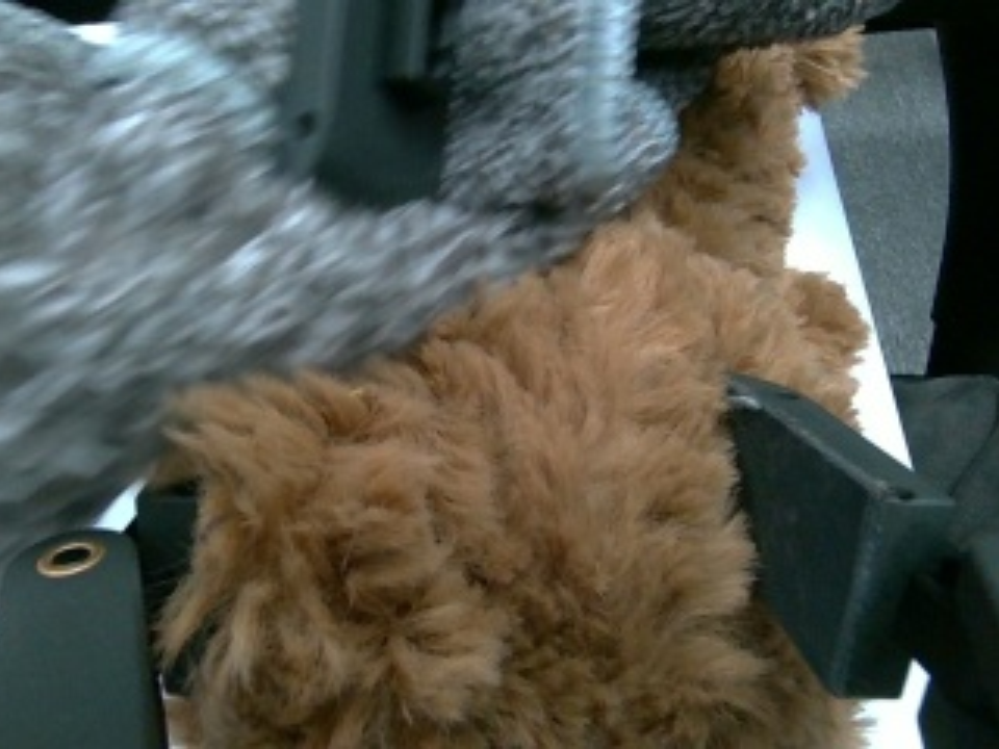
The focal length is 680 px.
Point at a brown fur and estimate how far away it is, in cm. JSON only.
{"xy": [472, 622], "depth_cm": 7.9}
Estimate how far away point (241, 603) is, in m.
0.074
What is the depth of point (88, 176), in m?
0.093
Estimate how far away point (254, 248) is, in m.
0.096
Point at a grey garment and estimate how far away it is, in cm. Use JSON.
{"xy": [20, 313], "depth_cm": 8.8}
